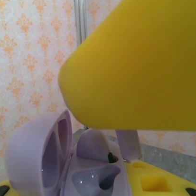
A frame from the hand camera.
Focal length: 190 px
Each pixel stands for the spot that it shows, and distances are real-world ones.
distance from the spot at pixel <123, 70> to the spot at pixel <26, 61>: 24.1 in
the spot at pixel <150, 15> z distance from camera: 1.2 in
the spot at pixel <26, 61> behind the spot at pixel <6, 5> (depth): 3.2 in
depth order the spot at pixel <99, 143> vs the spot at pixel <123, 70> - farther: The spot at pixel <99, 143>
